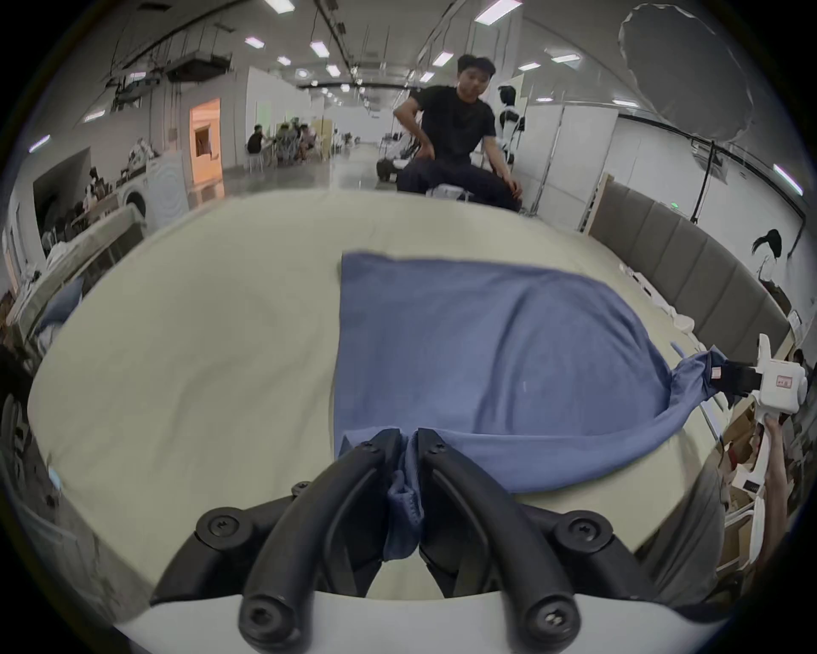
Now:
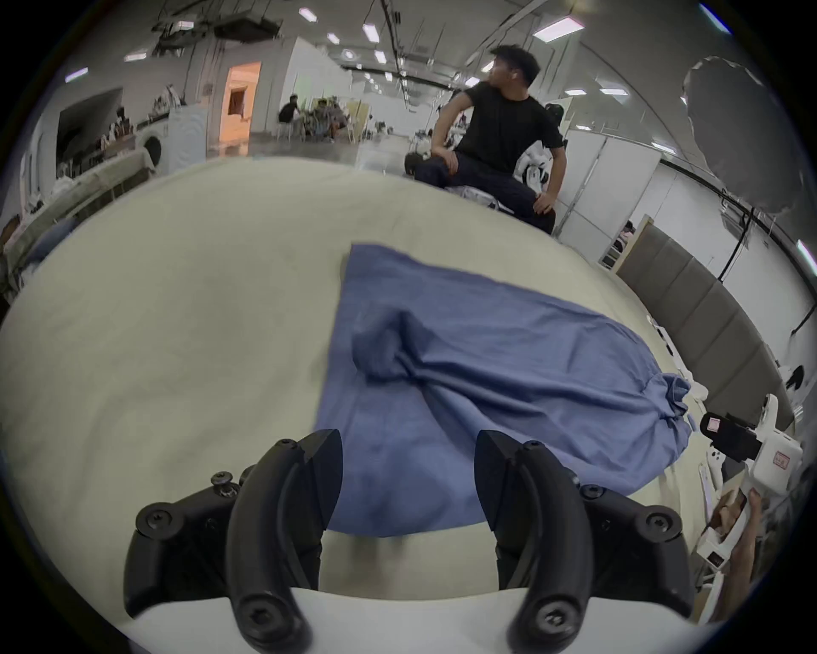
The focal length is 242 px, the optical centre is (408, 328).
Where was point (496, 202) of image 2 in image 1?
[466, 193]
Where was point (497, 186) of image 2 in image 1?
[466, 178]
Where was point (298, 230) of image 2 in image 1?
[301, 253]
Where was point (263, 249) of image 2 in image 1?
[281, 270]
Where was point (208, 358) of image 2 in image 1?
[265, 336]
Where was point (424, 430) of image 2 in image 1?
[400, 350]
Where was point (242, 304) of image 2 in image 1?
[279, 304]
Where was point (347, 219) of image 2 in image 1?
[335, 238]
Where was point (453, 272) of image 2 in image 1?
[417, 260]
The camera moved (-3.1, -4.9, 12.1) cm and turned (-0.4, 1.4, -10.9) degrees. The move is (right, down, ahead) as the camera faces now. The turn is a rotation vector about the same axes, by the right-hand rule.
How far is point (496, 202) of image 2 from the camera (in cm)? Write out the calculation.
In image 1: (466, 193)
Lens distortion: too large to triangulate
Depth ≈ 117.6 cm
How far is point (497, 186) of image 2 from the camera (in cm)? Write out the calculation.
In image 1: (466, 178)
Lens distortion: too large to triangulate
Depth ≈ 111.2 cm
